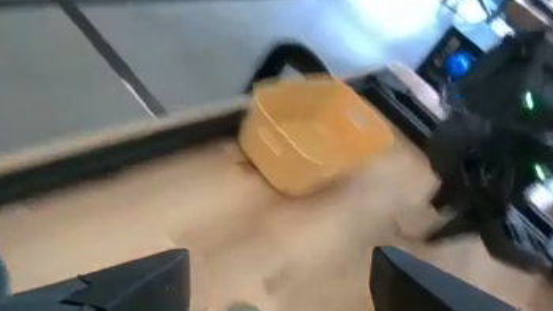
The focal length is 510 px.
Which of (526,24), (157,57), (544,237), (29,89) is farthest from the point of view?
(157,57)

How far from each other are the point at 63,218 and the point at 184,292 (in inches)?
11.75

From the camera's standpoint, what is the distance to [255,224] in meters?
0.450

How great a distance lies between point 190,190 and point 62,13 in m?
1.790

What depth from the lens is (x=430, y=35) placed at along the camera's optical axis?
390.2 cm

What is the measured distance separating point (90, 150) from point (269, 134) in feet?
0.526

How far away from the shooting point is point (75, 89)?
1687 mm

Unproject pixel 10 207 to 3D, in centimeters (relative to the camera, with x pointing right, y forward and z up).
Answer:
(-18.7, 34.3, -3.6)

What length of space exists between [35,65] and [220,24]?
105.2 cm

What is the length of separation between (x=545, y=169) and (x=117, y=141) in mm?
363

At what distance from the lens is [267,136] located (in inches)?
18.65

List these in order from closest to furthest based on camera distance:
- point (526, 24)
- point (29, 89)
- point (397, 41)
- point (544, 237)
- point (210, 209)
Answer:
point (210, 209)
point (544, 237)
point (29, 89)
point (526, 24)
point (397, 41)

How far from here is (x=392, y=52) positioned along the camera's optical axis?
3.324 metres

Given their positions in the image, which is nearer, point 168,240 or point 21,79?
point 168,240

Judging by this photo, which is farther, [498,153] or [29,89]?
[29,89]

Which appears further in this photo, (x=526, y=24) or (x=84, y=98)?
(x=526, y=24)

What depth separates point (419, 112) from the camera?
0.744 meters

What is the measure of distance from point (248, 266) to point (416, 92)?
1.595 feet

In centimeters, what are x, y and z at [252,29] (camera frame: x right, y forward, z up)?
(-13.1, 264.7, 64.2)

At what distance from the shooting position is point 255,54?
2.480 meters

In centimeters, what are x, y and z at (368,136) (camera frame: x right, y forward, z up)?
(9.9, 56.9, 2.0)

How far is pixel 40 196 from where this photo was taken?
0.362 metres

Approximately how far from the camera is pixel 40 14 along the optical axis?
187.7cm
